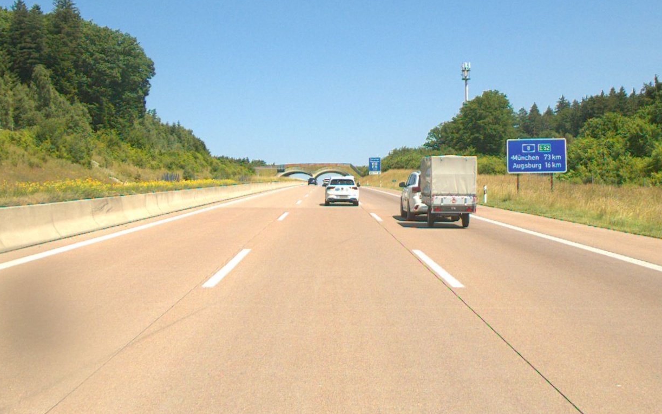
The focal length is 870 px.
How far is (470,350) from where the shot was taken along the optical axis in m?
7.76

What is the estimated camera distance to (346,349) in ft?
25.7

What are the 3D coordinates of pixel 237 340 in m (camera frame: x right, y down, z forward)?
(-0.88, 1.19, 8.29)

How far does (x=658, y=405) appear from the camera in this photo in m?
5.97

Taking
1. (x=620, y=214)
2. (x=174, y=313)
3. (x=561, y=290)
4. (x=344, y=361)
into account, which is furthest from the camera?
(x=620, y=214)

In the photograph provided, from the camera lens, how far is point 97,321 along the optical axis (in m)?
9.41

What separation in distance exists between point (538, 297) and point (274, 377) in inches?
214

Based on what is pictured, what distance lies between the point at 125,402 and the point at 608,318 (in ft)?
18.7

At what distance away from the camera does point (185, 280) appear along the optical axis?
42.2 ft

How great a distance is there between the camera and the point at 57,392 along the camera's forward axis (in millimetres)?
6333

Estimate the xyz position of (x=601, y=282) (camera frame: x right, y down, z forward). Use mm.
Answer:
(4011, 1062, 12942)

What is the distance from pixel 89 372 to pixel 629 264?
11079mm

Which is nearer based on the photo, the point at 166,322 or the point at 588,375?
the point at 588,375

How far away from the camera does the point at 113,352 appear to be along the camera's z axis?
7.64 meters

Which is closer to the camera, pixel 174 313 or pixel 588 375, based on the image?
pixel 588 375

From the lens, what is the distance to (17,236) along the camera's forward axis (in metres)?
18.2

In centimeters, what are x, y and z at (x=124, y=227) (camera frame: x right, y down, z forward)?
(-606, 55, 2579)

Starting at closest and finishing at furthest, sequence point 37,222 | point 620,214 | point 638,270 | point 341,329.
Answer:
point 341,329
point 638,270
point 37,222
point 620,214

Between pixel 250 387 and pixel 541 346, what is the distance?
292cm

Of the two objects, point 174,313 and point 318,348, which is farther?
point 174,313

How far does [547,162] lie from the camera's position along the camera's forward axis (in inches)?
2027

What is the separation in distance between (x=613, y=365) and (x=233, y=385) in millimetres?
3097

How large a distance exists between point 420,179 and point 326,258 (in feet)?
41.9
